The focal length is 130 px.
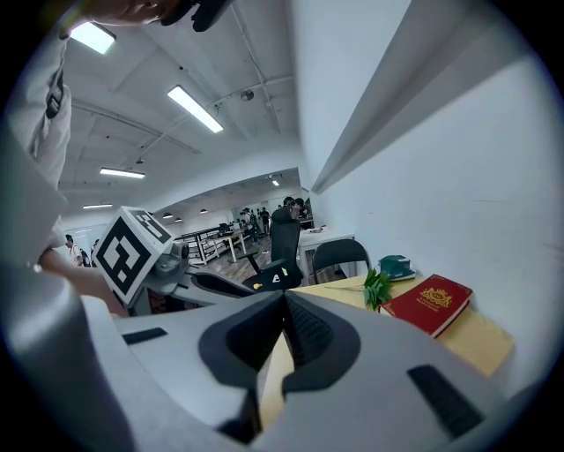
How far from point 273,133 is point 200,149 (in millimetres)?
2227

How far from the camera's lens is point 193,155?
3389mm

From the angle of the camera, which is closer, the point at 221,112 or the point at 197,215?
the point at 221,112

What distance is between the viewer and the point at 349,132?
639 mm

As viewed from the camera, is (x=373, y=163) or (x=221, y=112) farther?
(x=221, y=112)

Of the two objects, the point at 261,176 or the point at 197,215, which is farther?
the point at 197,215

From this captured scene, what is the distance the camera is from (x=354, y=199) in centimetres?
108.7

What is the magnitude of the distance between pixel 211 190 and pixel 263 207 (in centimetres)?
179.9

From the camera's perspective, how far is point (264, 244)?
464.5cm

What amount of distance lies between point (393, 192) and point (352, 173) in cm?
51.3

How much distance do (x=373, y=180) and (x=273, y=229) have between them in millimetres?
1145

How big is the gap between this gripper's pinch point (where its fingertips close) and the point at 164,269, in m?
0.118

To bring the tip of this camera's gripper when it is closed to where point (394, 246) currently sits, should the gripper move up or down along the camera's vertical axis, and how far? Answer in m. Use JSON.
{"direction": "down", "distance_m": 0.062}

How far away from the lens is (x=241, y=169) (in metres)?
3.306

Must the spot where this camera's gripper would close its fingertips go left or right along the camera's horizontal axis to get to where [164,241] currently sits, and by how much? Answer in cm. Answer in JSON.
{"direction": "left", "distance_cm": 12.0}

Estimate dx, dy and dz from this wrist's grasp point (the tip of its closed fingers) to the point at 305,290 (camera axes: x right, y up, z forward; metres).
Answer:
(0.107, -0.256, 0.497)

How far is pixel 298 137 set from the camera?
10.005 ft

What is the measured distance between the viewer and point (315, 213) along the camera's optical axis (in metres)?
3.203

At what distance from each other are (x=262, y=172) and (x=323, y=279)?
2.821 m

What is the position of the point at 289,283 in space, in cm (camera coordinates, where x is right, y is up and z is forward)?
(4.5, -53.4, 117.2)

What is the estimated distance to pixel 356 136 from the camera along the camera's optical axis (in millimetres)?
685

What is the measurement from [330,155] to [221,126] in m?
2.273

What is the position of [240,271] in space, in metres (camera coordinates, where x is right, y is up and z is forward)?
(-1.039, -1.060, 2.930)

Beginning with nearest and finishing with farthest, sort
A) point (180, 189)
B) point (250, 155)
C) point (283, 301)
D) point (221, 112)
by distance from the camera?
point (283, 301) < point (221, 112) < point (250, 155) < point (180, 189)

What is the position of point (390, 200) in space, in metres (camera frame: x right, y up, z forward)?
(0.564, 0.134, 0.592)

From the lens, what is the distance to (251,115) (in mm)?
2392

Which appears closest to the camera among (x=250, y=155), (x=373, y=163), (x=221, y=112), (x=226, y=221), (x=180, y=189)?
(x=373, y=163)
